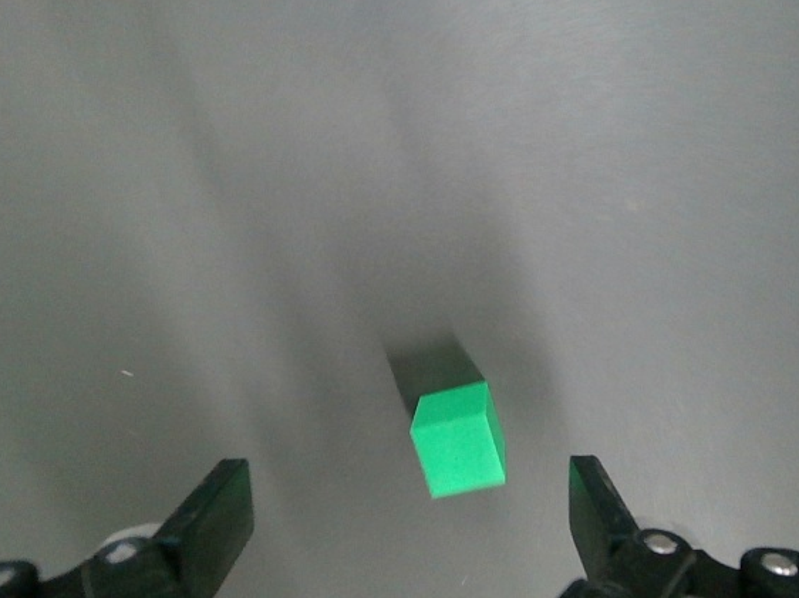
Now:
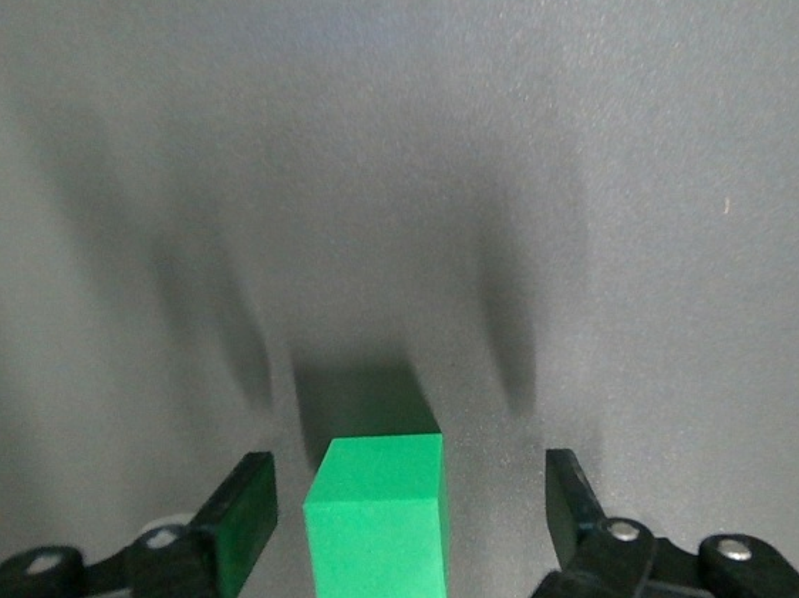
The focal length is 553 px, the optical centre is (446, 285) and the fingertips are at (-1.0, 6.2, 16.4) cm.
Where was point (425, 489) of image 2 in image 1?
[478, 410]
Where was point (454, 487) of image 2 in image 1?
[502, 413]
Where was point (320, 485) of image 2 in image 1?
[417, 420]
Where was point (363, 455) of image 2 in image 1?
[439, 400]
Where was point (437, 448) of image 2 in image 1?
[484, 389]
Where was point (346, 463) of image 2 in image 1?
[430, 407]
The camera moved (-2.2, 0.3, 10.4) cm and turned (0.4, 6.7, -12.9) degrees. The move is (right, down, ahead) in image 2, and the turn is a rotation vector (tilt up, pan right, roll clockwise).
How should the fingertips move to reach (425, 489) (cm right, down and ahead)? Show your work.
Same point in image 1: (478, 410)
Lens distortion: small
Corrected for the turn = (478, 410) rotated by (-0.4, -6.7, 12.9) degrees = (384, 411)
Disparity in y = 411 - 489 = -78 px
Pixels from centre = 411 - 285 = 126 px
Depth = (focal length × move down - pixels from centre × move ahead) / disparity = (553 × 0.3 - 126 × 10.4) / (-78) = (165.9 - 1310.4) / (-78) = -1144.5 / (-78) = 14.7 cm
Right of the camera = (x - centre x) × depth / focal length = (425 - 446) × 14.7 / 553 = -0.6 cm
Down from the camera = (y - centre y) × depth / focal length = (489 - 285) × 14.7 / 553 = 5.4 cm
From the fingertips = (right, down, depth) - fingertips = (-0.6, 5.4, 14.7) - (-1.0, 6.2, 16.4) = (0.4, -0.8, -1.7) cm
Between the fingers? yes
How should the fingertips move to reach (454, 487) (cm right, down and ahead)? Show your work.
Same point in image 1: (502, 413)
Lens distortion: small
Corrected for the turn = (502, 413) rotated by (-0.4, -6.7, 12.9) degrees = (407, 419)
Disparity in y = 419 - 487 = -68 px
Pixels from centre = 419 - 285 = 134 px
Depth = (focal length × move down - pixels from centre × move ahead) / disparity = (553 × 0.3 - 134 × 10.4) / (-68) = (165.9 - 1393.6) / (-68) = -1227.7 / (-68) = 18.1 cm
Right of the camera = (x - centre x) × depth / focal length = (454 - 446) × 18.1 / 553 = 0.3 cm
Down from the camera = (y - centre y) × depth / focal length = (487 - 285) × 18.1 / 553 = 6.6 cm
From the fingertips = (right, down, depth) - fingertips = (0.3, 6.6, 18.1) - (-1.0, 6.2, 16.4) = (1.3, 0.4, 1.7) cm
Between the fingers? maybe
